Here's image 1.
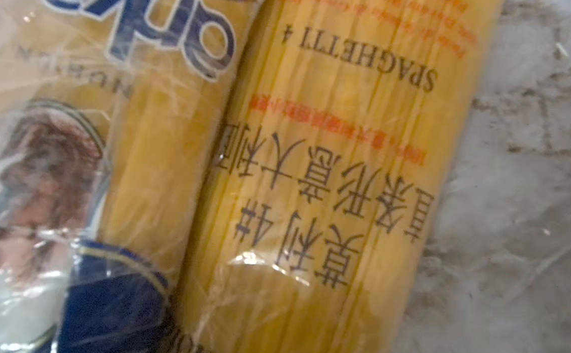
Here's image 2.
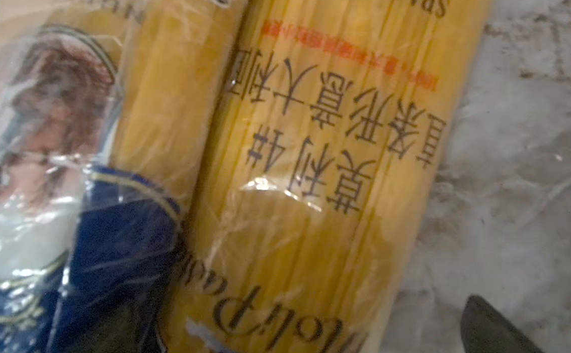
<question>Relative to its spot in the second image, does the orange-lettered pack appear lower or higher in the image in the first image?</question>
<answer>Lower.</answer>
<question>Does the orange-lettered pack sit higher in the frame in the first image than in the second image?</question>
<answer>No.</answer>
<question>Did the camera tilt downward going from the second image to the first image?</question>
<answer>No.</answer>
